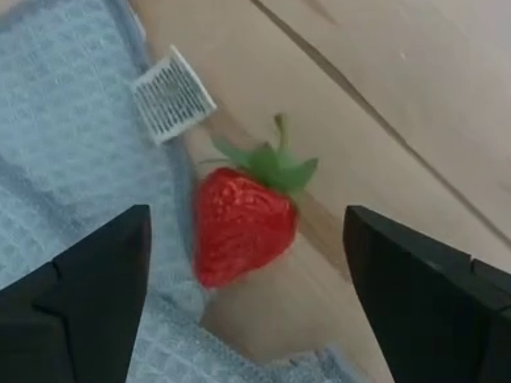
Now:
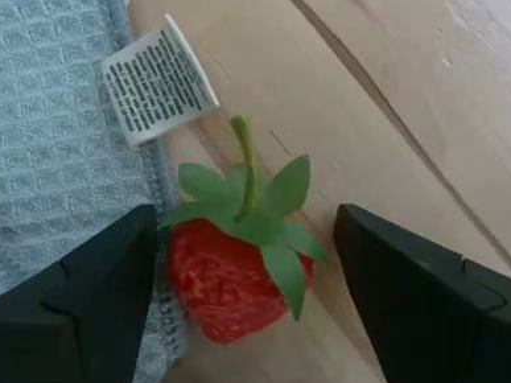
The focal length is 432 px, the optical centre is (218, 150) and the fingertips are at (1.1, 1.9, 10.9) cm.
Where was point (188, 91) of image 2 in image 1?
[194, 100]
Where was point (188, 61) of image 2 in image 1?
[191, 77]
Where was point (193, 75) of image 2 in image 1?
[196, 88]
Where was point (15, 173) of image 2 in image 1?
[77, 180]
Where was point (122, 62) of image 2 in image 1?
[145, 83]
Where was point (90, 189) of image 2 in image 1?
[131, 183]
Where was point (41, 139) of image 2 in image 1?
[92, 151]
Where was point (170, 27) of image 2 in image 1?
[175, 54]
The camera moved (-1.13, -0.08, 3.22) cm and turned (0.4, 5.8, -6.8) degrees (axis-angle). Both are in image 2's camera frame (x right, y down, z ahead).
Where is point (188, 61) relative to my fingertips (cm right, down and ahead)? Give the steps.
Match in image 1: (191, 77)
Lens distortion: small
Without the rotation = (191, 77) rotated by (-0.4, -5.8, 6.8) degrees = (156, 74)
Parallax in x = 156 - 188 = -32 px
Pixels from centre = 156 - 218 = -62 px
Depth = (focal length × move right - pixels from centre × move ahead) / parallax = (432 × (-1.13) - (-62) × 3.22) / (-32) = (-488.16 - (-199.64)) / (-32) = -288.52 / (-32) = 9.0 cm
Right of the camera = (x - centre x) × depth / focal length = (188 - 218) × 9.0 / 432 = -0.6 cm
Down from the camera = (y - centre y) × depth / focal length = (61 - 150) × 9.0 / 432 = -1.9 cm
From the fingertips = (right, down, depth) - fingertips = (-0.6, -1.9, 9.0) - (1.1, 1.9, 10.9) = (-1.7, -3.8, -1.9) cm
Between the fingers? no
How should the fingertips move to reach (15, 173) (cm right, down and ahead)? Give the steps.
Match in image 1: (77, 180)
Lens distortion: small
Without the rotation = (77, 180) rotated by (-0.4, -5.8, 6.8) degrees = (24, 164)
Parallax in x = 24 - 15 = 9 px, too small to triangulate
Estimated depth ≈ 11.2 cm
Right of the camera = (x - centre x) × depth / focal length = (15 - 218) × 11.2 / 432 = -5.3 cm
Down from the camera = (y - centre y) × depth / focal length = (173 - 150) × 11.2 / 432 = 0.6 cm
From the fingertips = (right, down, depth) - fingertips = (-5.3, 0.6, 11.2) - (1.1, 1.9, 10.9) = (-6.4, -1.3, 0.3) cm
Between the fingers? no
